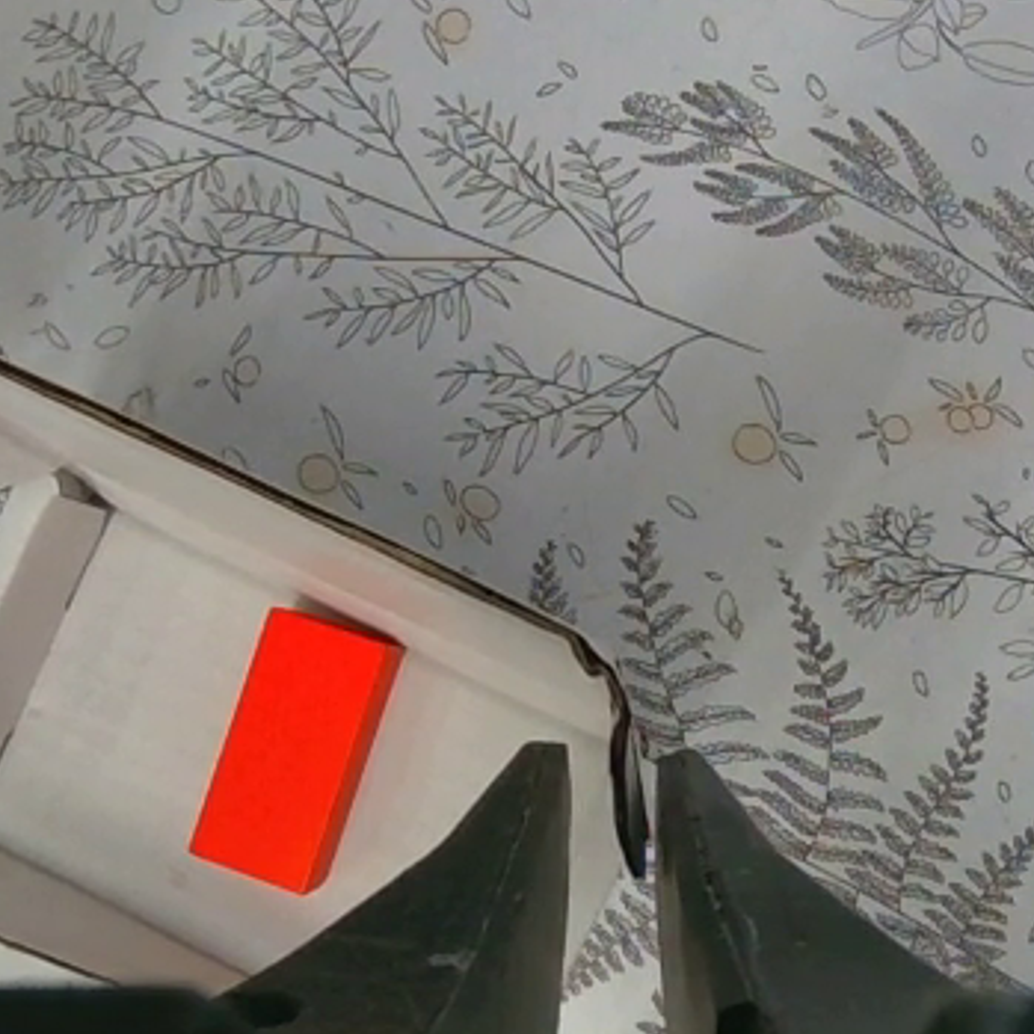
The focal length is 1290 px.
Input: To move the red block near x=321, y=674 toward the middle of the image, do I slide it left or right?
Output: right
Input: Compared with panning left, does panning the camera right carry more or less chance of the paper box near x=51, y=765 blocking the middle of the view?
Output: less
